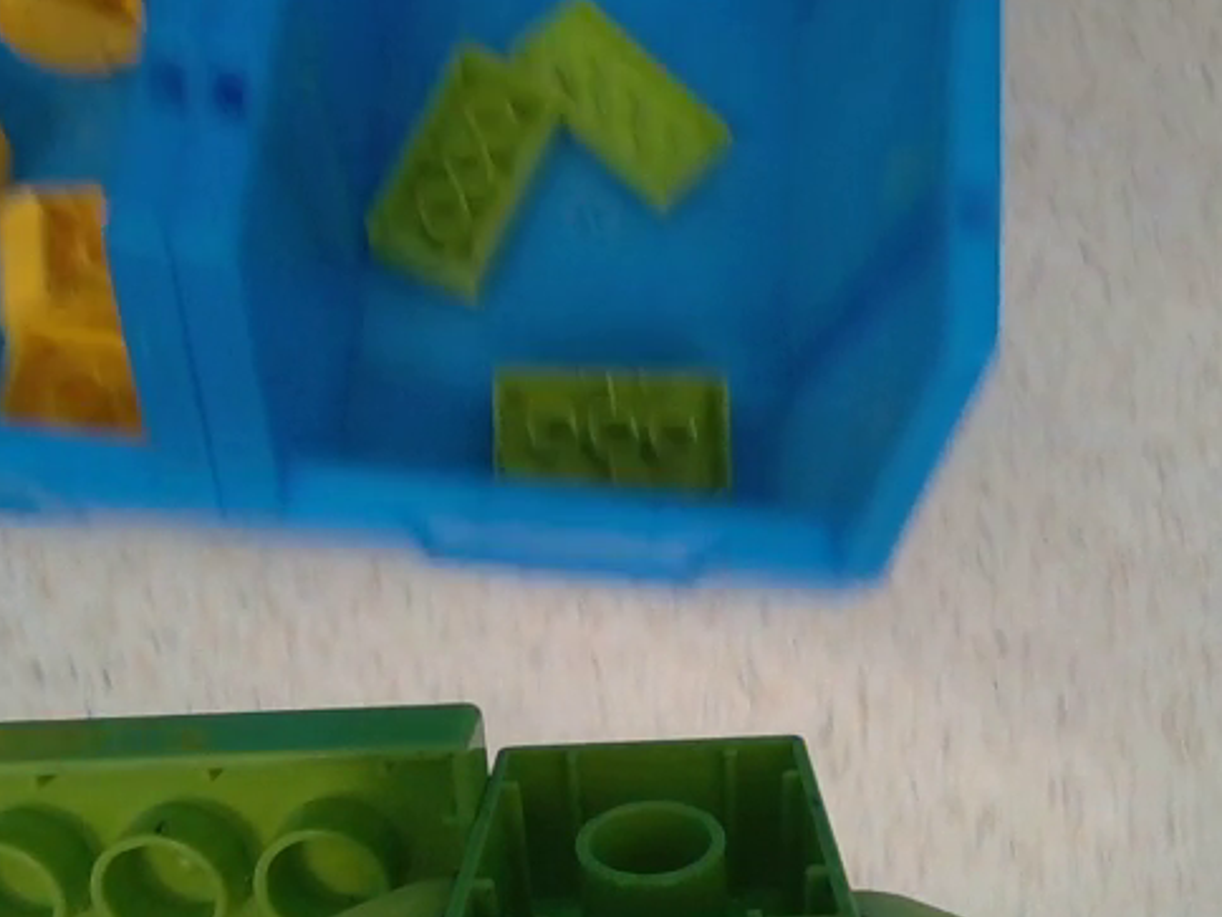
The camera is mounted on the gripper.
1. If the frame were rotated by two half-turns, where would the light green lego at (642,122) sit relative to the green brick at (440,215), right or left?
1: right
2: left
1: right
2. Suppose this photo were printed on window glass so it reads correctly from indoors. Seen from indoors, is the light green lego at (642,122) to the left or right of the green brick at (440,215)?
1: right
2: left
1: right
